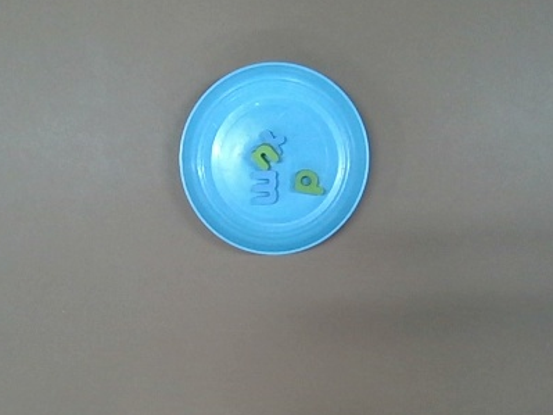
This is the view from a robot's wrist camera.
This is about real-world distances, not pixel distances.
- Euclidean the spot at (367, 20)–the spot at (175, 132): 235 millimetres.
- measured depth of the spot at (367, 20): 589 millimetres.
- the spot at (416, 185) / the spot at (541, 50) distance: 189 millimetres.
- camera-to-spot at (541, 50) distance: 594 millimetres.
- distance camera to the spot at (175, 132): 591 millimetres.
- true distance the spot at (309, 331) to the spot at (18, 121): 398 millimetres.
